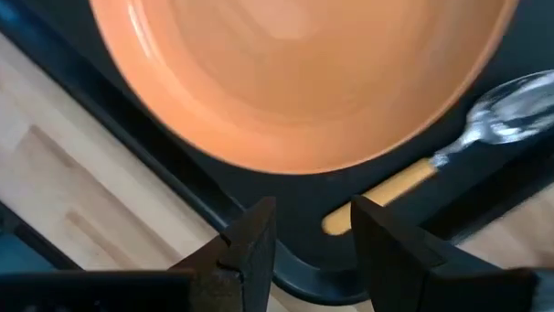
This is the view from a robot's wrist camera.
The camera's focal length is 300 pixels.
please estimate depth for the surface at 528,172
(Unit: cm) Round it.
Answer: Somewhere near 21 cm.
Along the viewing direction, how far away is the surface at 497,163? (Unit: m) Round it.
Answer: I'd say 0.22 m.
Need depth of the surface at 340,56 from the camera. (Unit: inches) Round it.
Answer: 8 in.
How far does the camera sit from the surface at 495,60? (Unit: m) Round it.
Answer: Somewhere near 0.20 m.
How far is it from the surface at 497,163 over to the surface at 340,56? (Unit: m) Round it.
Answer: My estimate is 0.14 m.
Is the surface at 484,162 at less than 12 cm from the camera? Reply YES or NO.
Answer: NO.
